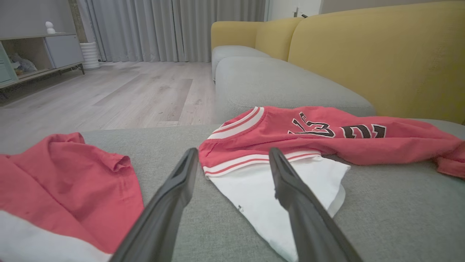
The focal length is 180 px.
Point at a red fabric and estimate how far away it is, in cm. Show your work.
Position in the image: (70, 190)
Endpoints: (48, 230), (89, 144)
Span in pixels = √((89 − 48)² + (230 − 144)²) = 95 px
Real span ≈ 9.5 cm
Depth = focal length × real span ÷ span in pixels = 180 × 9.5 ÷ 95 = 18.0 cm
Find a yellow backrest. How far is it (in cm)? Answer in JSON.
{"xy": [386, 50], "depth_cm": 62.3}
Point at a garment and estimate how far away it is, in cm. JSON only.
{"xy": [310, 131], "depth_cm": 27.2}
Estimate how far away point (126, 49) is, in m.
3.026
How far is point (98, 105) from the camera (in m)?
1.371
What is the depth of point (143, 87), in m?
1.820
